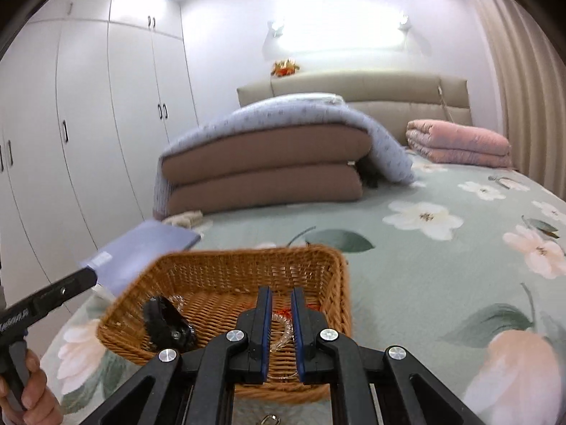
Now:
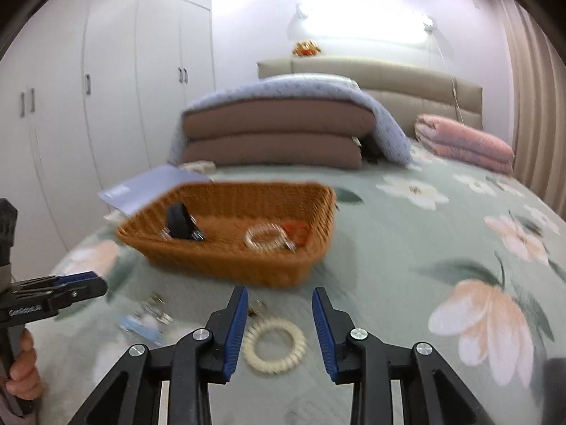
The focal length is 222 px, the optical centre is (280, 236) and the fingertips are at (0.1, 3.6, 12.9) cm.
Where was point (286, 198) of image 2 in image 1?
[285, 267]
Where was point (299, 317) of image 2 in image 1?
out of view
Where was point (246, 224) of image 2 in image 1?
[243, 302]
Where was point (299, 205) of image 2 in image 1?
[302, 275]
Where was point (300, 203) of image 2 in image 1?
[303, 272]
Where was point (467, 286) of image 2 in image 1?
[499, 341]
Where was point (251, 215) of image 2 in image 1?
[247, 290]
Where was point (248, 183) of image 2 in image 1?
[238, 251]
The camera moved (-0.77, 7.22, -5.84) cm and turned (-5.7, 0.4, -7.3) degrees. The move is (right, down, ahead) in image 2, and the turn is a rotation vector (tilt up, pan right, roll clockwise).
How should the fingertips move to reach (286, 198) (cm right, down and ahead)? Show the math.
In image 1: (285, 267)
Lens distortion: small
Corrected for the turn = (285, 267) rotated by (5.7, -0.4, 7.3) degrees = (281, 245)
Disparity in y = 245 − 198 = 47 px
Pixels from centre = 245 − 236 = 9 px
Depth = (focal length × move down − pixels from centre × move ahead) ÷ disparity = (222 × 7.22 − 9 × (-5.84)) ÷ 47 = (1602.84 − (-52.56)) ÷ 47 = 1655.4 ÷ 47 = 35.2 cm
Right of the camera = (x − centre x) × depth ÷ focal length = (286 − 280) × 35.2 ÷ 222 = 1.0 cm
Down from the camera = (y − centre y) × depth ÷ focal length = (198 − 236) × 35.2 ÷ 222 = -6.0 cm
Offset = (right, down, depth) − fingertips = (1.0, -6.0, 35.2) − (0.1, 3.6, 12.9) = (0.9, -9.6, 22.3) cm
Between the fingers? no
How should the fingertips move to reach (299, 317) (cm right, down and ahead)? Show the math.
In image 1: out of view, so can't triangulate
Depth by eye ≈ 20.8 cm
Right of the camera ≈ 1.8 cm
Down from the camera ≈ 8.0 cm
Offset = (right, down, depth) − fingertips = (1.8, 8.0, 20.8) − (0.1, 3.6, 12.9) = (1.7, 4.4, 7.9) cm
Between the fingers? no
